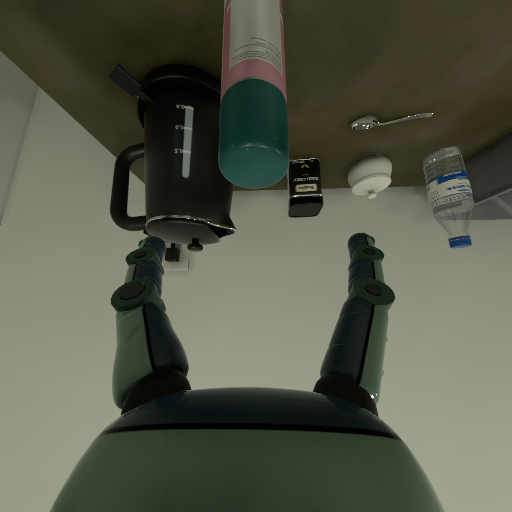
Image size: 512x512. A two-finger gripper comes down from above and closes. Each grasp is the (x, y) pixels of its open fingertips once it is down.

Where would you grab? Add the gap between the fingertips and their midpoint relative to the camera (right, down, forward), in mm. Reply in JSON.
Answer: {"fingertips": [[348, 189], [394, 176]], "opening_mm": 90, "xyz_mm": [260, -166, 426]}

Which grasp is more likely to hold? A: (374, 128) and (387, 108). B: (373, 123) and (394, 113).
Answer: A

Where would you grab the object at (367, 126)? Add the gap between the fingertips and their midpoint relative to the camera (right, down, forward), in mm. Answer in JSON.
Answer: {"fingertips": [[369, 132], [387, 105]], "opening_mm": 54, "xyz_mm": [220, -246, 337]}

